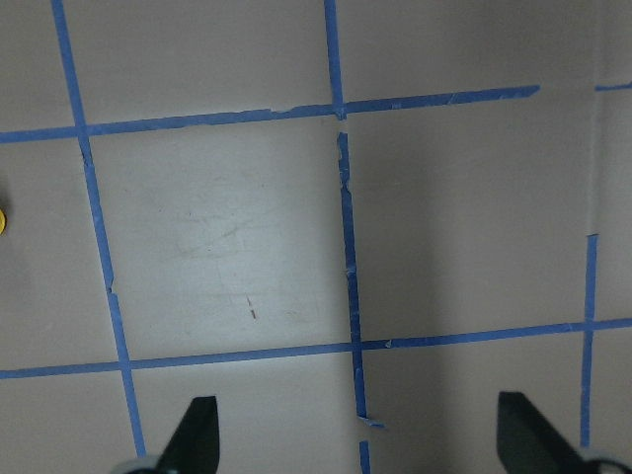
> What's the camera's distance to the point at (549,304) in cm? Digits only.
46
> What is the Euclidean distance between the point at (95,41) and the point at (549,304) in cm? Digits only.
50
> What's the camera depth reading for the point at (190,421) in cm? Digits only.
13
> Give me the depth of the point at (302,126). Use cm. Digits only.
42
